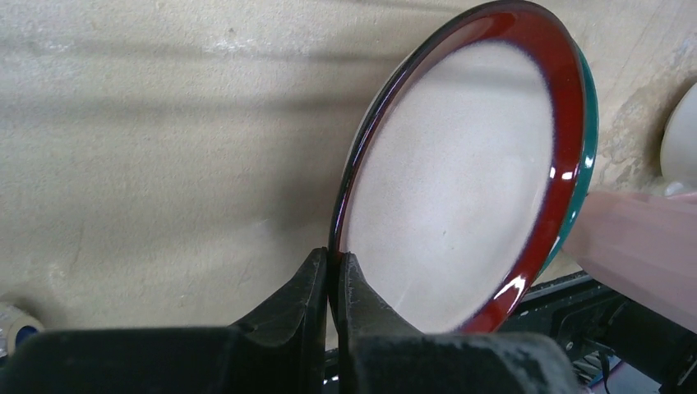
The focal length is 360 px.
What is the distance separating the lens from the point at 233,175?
0.166m

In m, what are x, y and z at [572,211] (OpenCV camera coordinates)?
(0.146, 0.008, 0.235)

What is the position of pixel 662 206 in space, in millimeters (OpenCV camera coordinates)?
(222, 6, 252)

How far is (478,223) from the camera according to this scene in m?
0.222

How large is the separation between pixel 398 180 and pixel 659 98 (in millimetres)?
286

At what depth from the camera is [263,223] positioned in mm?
180

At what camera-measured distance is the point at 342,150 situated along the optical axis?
0.614ft

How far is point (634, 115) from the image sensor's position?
29.9cm

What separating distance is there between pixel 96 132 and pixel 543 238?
10.06 inches

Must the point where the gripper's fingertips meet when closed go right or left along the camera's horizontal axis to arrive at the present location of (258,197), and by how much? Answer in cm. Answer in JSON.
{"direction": "left", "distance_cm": 3.9}

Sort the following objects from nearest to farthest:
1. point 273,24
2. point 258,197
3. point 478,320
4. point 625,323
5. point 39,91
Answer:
1. point 39,91
2. point 273,24
3. point 258,197
4. point 478,320
5. point 625,323

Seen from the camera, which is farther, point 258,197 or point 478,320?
point 478,320

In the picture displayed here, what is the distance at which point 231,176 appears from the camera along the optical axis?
0.166m

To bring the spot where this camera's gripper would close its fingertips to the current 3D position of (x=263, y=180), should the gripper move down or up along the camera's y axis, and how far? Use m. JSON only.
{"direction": "up", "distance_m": 0.033}

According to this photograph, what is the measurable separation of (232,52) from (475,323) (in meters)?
0.220

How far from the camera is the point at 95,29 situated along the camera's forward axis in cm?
12.7

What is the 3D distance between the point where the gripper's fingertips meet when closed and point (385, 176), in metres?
0.053

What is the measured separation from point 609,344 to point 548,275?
5.33 inches

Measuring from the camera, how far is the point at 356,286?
10.2cm

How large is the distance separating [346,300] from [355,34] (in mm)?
131

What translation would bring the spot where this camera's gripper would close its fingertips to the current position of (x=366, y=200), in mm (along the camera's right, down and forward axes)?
(14, -23, 28)

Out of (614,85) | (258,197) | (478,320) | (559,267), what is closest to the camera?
(258,197)

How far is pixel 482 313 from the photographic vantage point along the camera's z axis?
243 mm

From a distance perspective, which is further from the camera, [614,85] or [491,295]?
[614,85]

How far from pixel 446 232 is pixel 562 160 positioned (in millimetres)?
90

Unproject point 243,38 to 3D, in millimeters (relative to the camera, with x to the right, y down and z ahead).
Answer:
(-46, -68, 149)

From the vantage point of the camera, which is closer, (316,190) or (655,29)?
(316,190)
